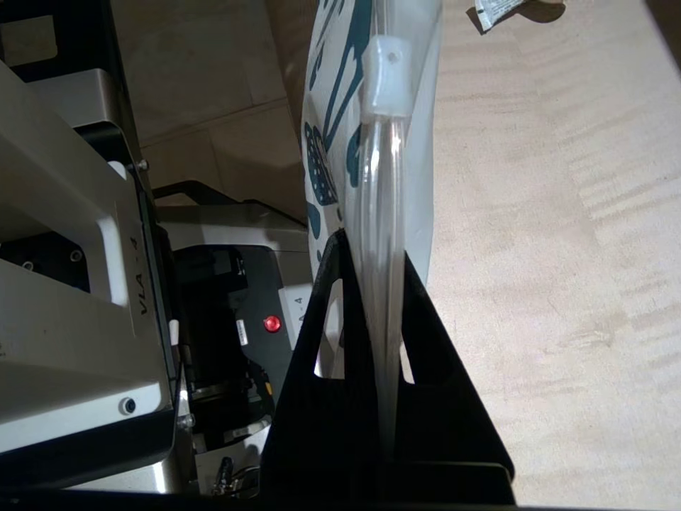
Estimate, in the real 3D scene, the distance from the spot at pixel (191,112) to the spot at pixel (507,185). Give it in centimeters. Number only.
99.8
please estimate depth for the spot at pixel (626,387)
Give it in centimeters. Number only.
21.2
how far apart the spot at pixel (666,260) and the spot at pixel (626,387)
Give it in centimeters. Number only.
6.6
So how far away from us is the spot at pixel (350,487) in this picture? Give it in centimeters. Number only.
6.2
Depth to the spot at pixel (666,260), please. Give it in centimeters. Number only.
22.6
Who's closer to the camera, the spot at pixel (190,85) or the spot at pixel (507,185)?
spot at pixel (507,185)
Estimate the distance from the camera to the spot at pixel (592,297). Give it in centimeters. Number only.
22.3
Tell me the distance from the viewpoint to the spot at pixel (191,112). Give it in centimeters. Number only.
107.9
